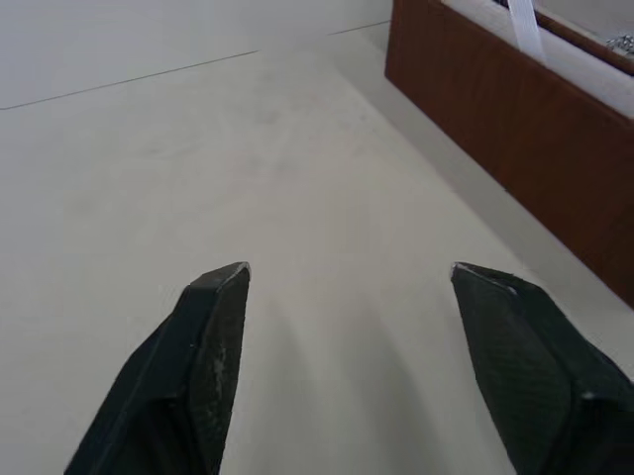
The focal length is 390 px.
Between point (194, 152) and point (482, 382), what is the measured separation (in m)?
0.170

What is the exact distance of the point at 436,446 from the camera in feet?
0.366

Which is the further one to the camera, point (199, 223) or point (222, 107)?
point (222, 107)

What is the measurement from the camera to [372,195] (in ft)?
0.589

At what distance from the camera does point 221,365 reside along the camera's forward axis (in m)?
0.070

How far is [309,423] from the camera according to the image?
11.6cm

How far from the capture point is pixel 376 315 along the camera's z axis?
14.0 centimetres

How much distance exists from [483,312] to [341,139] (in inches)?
5.62

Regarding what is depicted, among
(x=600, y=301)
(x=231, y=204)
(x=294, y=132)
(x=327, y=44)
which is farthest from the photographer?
(x=327, y=44)

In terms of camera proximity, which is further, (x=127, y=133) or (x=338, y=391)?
(x=127, y=133)

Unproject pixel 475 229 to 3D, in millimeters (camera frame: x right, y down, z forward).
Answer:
(68, -3, 166)

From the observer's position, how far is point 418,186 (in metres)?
0.183

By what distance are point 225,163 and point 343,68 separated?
10.8 cm

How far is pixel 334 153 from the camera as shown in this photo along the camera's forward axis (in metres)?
0.198

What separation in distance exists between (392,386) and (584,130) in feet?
0.353

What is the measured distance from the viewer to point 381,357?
0.130 metres

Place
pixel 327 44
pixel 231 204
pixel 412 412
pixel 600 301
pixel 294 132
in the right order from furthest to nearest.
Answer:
pixel 327 44, pixel 294 132, pixel 231 204, pixel 600 301, pixel 412 412

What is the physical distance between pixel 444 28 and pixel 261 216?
4.72 inches

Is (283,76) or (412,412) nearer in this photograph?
(412,412)

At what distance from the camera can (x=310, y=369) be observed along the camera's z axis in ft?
0.419

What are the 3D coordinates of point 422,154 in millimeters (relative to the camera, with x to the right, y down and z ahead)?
(53, -41, 196)

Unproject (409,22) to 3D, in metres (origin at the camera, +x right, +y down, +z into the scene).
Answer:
(0.047, -0.109, 0.198)
